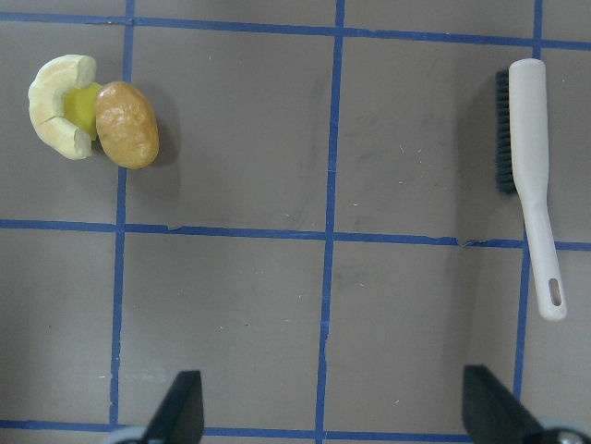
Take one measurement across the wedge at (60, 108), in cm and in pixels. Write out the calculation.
Physical span ~ 9.8 cm
Opposite edges: (58, 152), (63, 56)
Apparent span = sqrt((63 - 58)**2 + (152 - 56)**2) = 96 px
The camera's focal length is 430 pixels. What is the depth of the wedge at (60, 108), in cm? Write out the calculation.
Depth = focal length * physical span / apparent span = 430 * 9.8 / 96 = 43.9 cm
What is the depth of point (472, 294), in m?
0.512
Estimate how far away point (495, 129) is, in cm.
50.5
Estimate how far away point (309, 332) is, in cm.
50.9
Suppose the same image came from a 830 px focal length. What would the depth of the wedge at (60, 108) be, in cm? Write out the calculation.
Depth = focal length * physical span / apparent span = 830 * 9.8 / 96 = 84.7 cm
